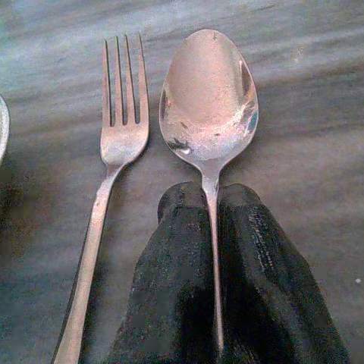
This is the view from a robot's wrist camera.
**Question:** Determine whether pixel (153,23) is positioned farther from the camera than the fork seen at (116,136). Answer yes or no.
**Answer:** Yes

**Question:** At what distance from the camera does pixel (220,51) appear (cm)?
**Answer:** Approx. 12.3 cm

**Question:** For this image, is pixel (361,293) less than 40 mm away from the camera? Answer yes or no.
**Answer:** No

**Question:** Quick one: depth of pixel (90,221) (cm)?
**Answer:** Approx. 10.5 cm

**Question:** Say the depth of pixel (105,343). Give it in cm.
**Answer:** Approx. 8.1 cm

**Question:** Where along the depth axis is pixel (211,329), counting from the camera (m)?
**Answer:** Approx. 0.071 m

